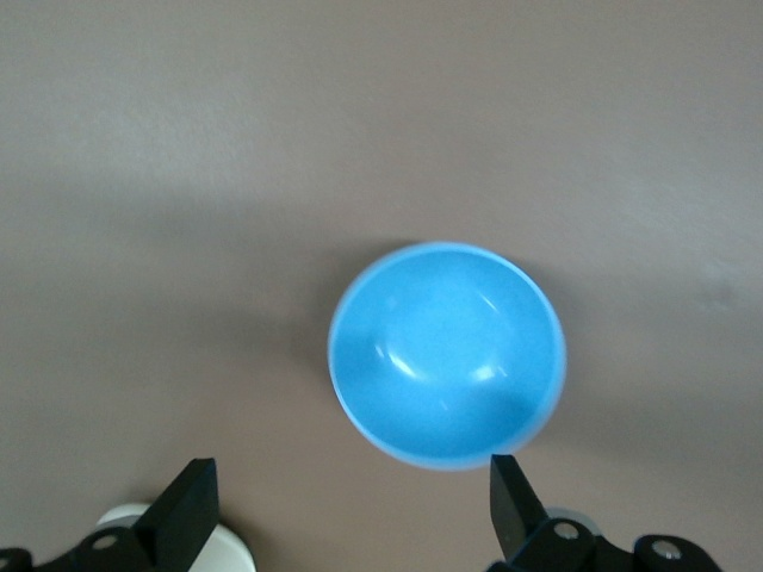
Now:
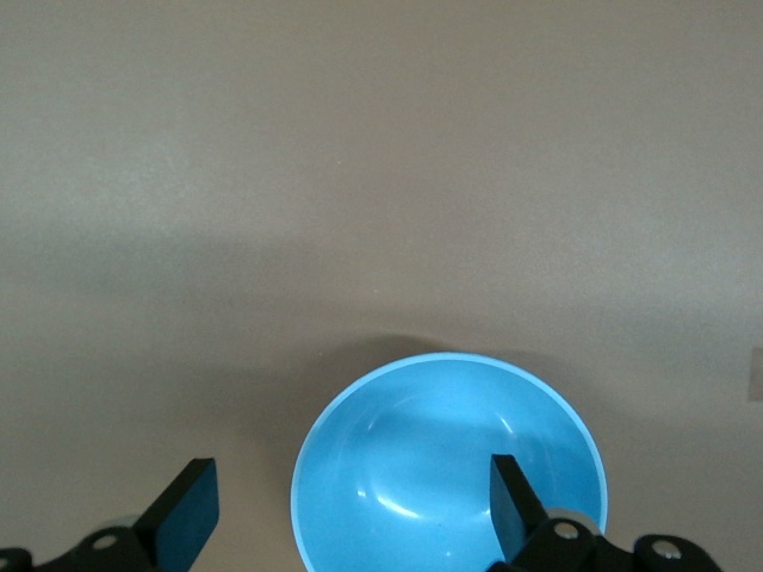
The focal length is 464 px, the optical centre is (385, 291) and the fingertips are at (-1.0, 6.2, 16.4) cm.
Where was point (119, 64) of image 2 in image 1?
[197, 16]
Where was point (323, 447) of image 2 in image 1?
[352, 313]
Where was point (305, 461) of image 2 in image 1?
[339, 327]
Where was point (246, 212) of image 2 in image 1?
[295, 139]
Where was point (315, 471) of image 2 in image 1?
[346, 335]
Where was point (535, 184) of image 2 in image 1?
[531, 121]
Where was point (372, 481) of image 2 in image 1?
[389, 347]
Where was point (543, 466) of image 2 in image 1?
[518, 342]
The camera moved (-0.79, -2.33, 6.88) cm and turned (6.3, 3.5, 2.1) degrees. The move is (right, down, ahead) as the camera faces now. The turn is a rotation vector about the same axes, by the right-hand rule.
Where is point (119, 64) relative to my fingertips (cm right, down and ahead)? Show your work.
Match in image 1: (197, 16)
Lens distortion: small
With the camera's turn undone = (197, 16) rotated by (-6.3, -3.5, -2.1) degrees = (166, 82)
Parallax in x = 166 − 119 = 47 px
Pixels from centre = 166 − 385 = -219 px
Depth = (focal length × move right − pixels from centre × move ahead) / parallax = (464 × (-0.79) − (-219) × 6.88) / 47 = (-366.56 − (-1506.72)) / 47 = 1140.16 / 47 = 24.3 cm
Right of the camera ≈ -14.1 cm
Down from the camera ≈ -12.0 cm
Offset = (right, down, depth) − fingertips = (-14.1, -12.0, 24.3) − (-1.0, 6.2, 16.4) = (-13.1, -18.2, 7.9) cm
If I closed now, would that point be between the fingertips? no
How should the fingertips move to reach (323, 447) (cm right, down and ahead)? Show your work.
Match in image 1: (352, 313)
Lens distortion: small
With the camera's turn undone = (352, 313) rotated by (-6.3, -3.5, -2.1) degrees = (325, 367)
Parallax in y = 367 − 447 = -80 px
Pixels from centre = 367 − 291 = 76 px
Depth = (focal length × move down − pixels from centre × move ahead) / parallax = (464 × (-2.33) − 76 × 6.88) / (-80) = (-1081.12 − 522.88) / (-80) = -1604 / (-80) = 20.1 cm
Right of the camera = (x − centre x) × depth / focal length = (323 − 385) × 20.1 / 464 = -2.7 cm
Down from the camera = (y − centre y) × depth / focal length = (447 − 291) × 20.1 / 464 = 6.8 cm
Offset = (right, down, depth) − fingertips = (-2.7, 6.8, 20.1) − (-1.0, 6.2, 16.4) = (-1.7, 0.6, 3.7) cm
If I closed now, would that point be between the fingertips? no
